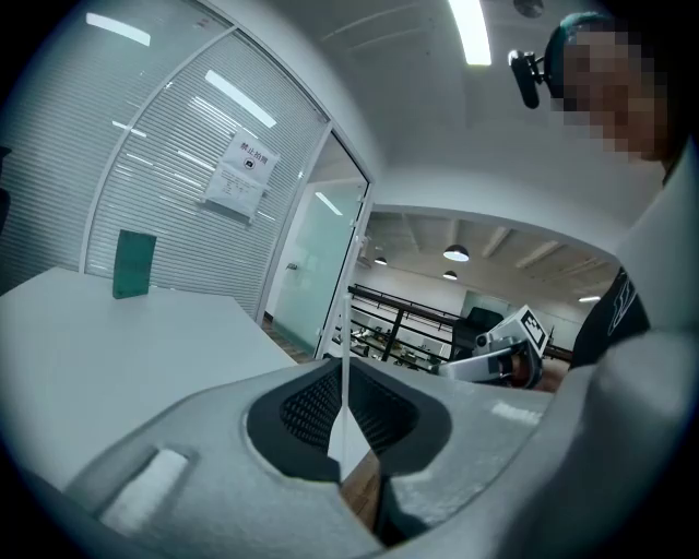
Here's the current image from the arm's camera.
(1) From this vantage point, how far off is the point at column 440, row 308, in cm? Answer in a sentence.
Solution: The point at column 440, row 308 is at a depth of 528.5 cm.
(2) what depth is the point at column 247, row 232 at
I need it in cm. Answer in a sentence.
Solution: Measured from the camera, the point at column 247, row 232 is 92.6 cm away.
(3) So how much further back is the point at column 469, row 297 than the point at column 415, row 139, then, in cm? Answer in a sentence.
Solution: The additional distance from the camera to the point at column 469, row 297, beyond the point at column 415, row 139, is 327.7 cm.
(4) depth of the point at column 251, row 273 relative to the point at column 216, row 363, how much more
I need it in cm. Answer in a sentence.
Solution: From the camera, the point at column 251, row 273 is more distant than the point at column 216, row 363 by 67.9 cm.
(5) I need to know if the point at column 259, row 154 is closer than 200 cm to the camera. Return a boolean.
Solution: True
